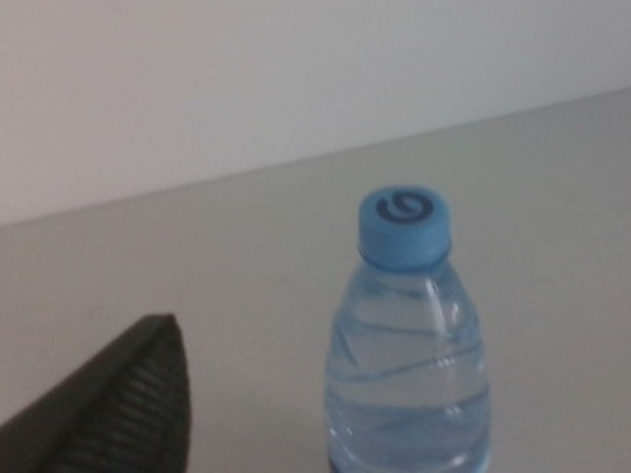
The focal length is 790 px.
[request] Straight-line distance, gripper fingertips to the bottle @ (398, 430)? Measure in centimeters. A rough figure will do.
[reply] 17 cm away.
